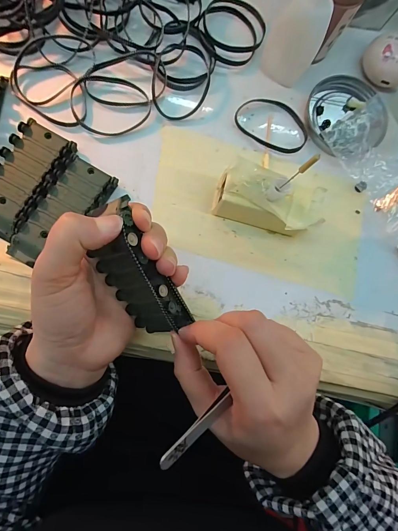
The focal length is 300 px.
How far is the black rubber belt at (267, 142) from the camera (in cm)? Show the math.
Opposite edges: (241, 104), (305, 145)
Physical size ≈ 7.0 cm
Size in pixels = √((305 - 241)² + (145 - 104)²) = 76 px
Distance = focal length × physical size / size in pixels = 300 × 7.0 / 76 = 27.6 cm
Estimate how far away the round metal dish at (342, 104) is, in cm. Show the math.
Opposite edges: (305, 115), (387, 115)
Physical size ≈ 7.9 cm
Size in pixels = 387 - 305 = 82 px
Distance = focal length × physical size / size in pixels = 300 × 7.9 / 82 = 28.9 cm
